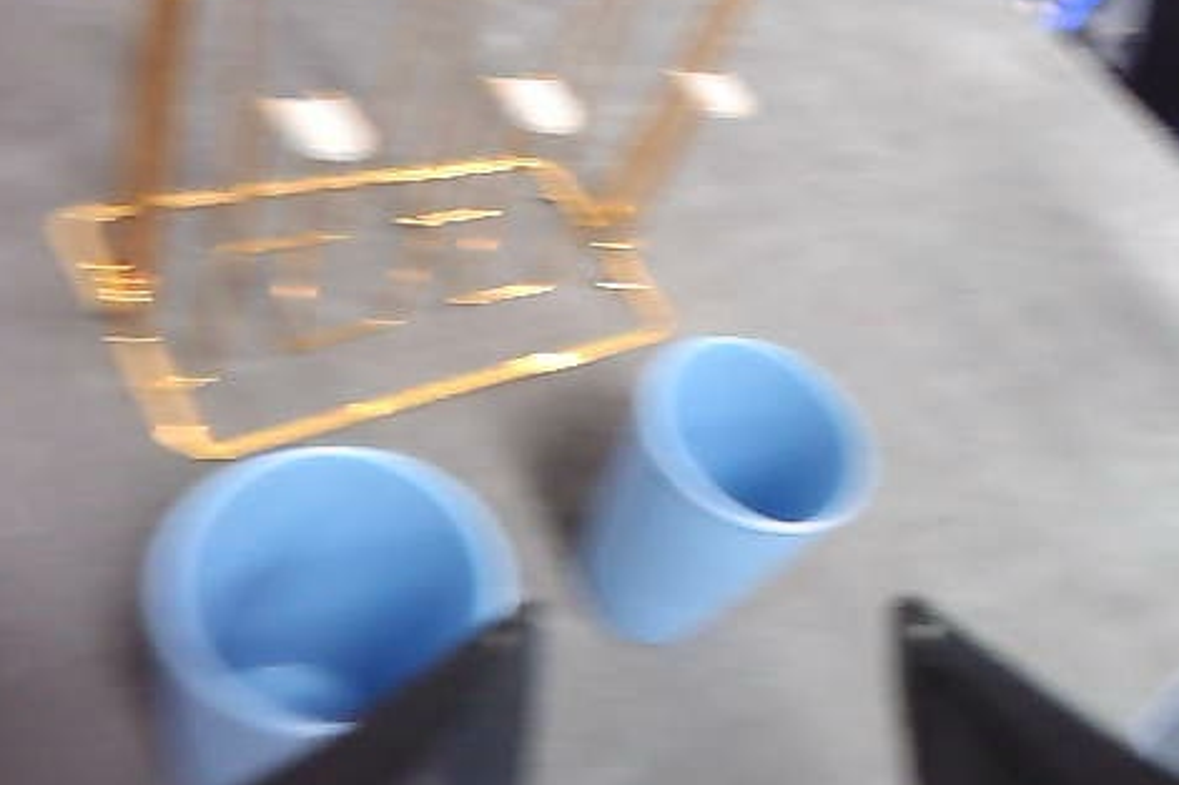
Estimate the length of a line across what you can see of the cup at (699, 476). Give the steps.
Physical span ≈ 12.0 cm
Edge pixels: (582, 563), (828, 381)
Apparent span = √((828 − 582)² + (563 − 381)²) = 306 px
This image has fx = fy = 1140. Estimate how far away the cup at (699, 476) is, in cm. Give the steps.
Depth = focal length × physical span ÷ apparent span = 1140 × 12.0 ÷ 306 = 44.7 cm
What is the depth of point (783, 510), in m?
0.43
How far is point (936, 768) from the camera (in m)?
0.11
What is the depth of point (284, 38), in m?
0.58
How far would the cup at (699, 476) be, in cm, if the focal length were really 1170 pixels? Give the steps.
Depth = focal length × physical span ÷ apparent span = 1170 × 12.0 ÷ 306 = 45.9 cm
